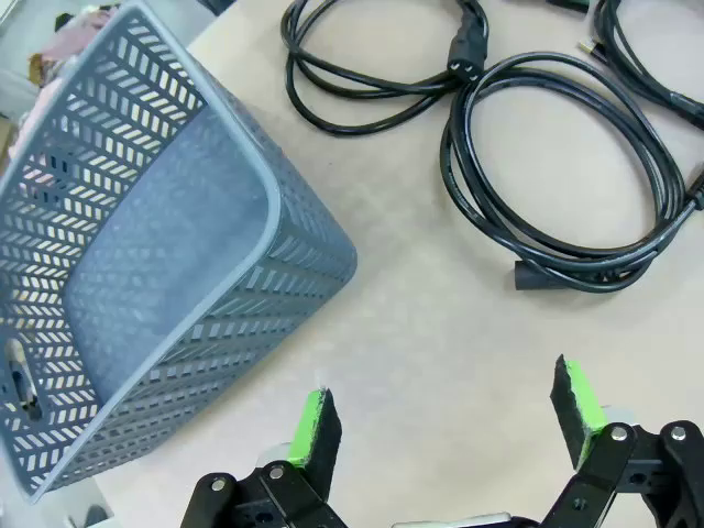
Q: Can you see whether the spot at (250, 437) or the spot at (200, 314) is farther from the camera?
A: the spot at (250, 437)
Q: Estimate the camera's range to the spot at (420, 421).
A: approximately 234 mm
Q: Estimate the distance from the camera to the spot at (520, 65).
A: approximately 236 mm
